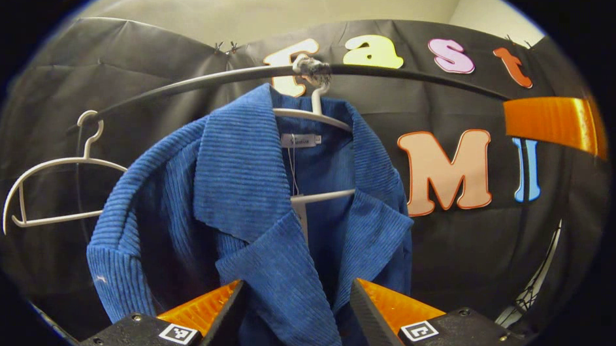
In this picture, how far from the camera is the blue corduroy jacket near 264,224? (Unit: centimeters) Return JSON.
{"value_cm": 13}
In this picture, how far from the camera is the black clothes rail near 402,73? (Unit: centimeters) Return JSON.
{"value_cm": 24}
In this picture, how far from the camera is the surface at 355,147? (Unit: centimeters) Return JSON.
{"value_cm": 23}
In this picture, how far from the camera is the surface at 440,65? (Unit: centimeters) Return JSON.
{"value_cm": 57}
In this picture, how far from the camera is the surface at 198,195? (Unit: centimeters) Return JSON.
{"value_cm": 12}
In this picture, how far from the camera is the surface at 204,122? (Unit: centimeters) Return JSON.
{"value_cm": 13}
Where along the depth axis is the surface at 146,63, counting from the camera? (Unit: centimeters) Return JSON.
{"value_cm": 51}
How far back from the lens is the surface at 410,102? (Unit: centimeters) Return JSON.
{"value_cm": 60}
